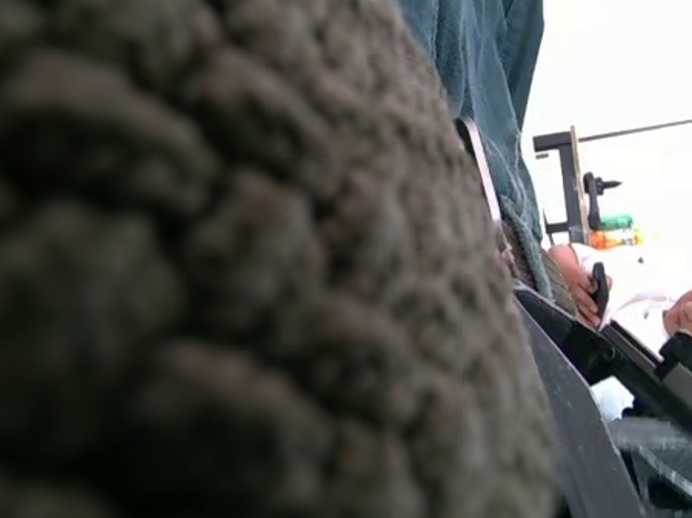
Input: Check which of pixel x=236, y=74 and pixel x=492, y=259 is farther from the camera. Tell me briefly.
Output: Looks like pixel x=492, y=259.
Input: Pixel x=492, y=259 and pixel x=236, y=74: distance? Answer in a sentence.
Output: It comes to 4.4 centimetres.
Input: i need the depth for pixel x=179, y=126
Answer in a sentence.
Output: That's 5.1 centimetres.
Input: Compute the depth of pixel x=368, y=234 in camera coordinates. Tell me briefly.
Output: Roughly 6.0 centimetres from the viewpoint.
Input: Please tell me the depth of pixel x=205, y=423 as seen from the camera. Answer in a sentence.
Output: I'd estimate 5.0 centimetres.
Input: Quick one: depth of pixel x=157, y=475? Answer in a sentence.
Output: That's 4.8 centimetres.
